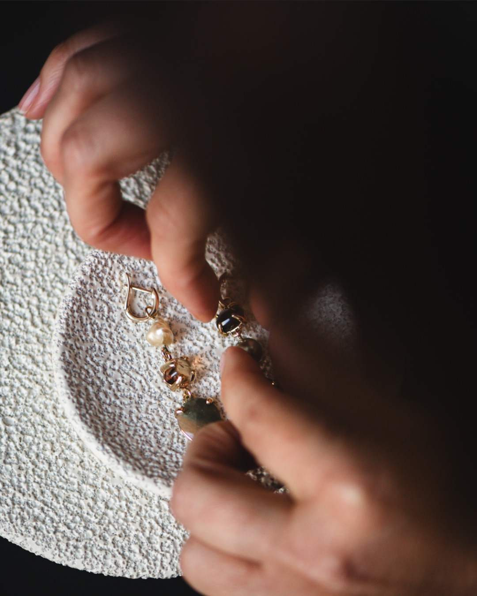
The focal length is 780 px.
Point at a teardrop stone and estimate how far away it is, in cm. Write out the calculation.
Position in the image: (196, 415)
Opposite edges: (179, 424), (216, 405)
Size in pixels = √((216 − 179)² + (424 − 405)²) = 42 px
True size ≈ 1.2 cm
Depth = focal length × true size ÷ size in pixels = 780 × 1.2 ÷ 42 = 22.3 cm
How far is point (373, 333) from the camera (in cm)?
23.9
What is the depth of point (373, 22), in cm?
20.6
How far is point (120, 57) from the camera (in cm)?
19.6
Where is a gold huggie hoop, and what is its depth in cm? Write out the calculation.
Position in the image: (148, 308)
Opposite edges: (126, 273), (149, 318)
Size in pixels = √((149 − 126)² + (318 − 273)²) = 51 px
True size ≈ 1.6 cm
Depth = focal length × true size ÷ size in pixels = 780 × 1.6 ÷ 51 = 24.5 cm
